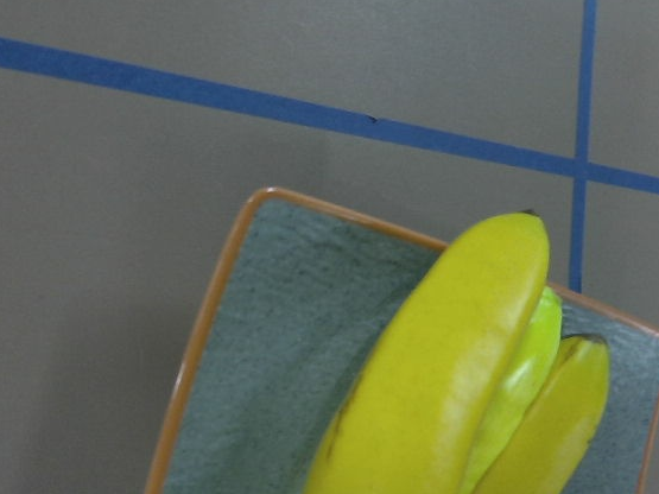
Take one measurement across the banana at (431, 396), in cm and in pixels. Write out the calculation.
True size ≈ 3.1 cm
Edges: (361, 371), (482, 414)
Apparent size = √((482 - 361)² + (414 - 371)²) = 128 px
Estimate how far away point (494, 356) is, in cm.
13.7
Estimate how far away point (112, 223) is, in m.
0.202
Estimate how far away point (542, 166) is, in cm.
29.3
